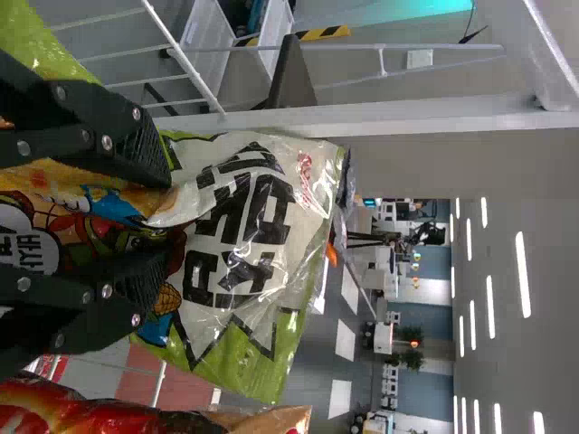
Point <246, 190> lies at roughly 18.0 centimetres from the camera.
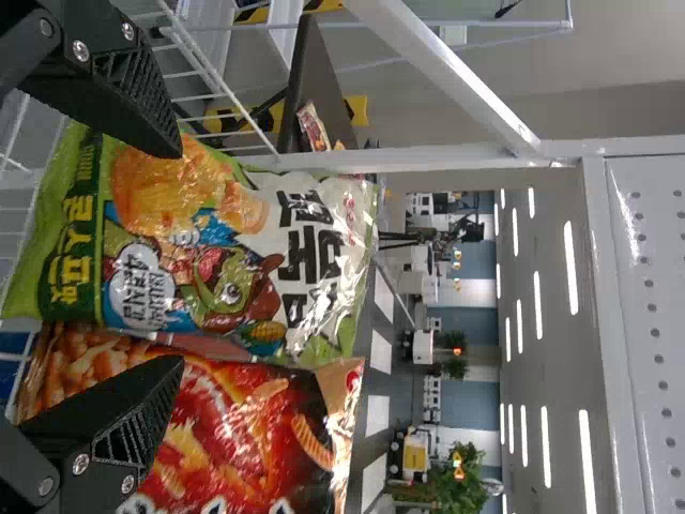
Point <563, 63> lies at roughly 167.2 centimetres from the camera.
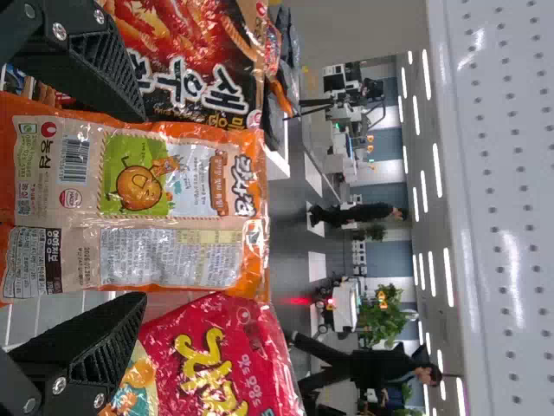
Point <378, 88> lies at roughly 214.8 centimetres from the camera.
